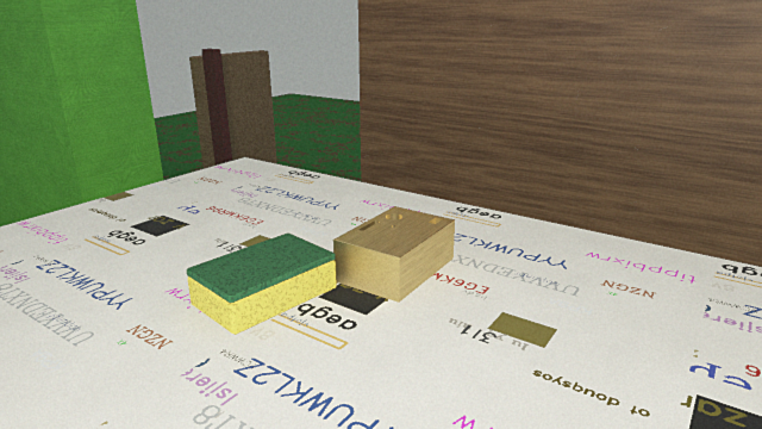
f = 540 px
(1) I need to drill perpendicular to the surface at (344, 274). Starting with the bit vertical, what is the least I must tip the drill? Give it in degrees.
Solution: Approximately 90 deg
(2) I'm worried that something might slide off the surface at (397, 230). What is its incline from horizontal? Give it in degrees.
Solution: Approximately 0 deg
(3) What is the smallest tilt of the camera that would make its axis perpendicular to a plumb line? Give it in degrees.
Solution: Approximately 21 deg
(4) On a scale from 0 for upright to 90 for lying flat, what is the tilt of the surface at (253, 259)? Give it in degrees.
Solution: Approximately 90 deg
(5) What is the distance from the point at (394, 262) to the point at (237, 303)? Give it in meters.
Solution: Approximately 0.12 m
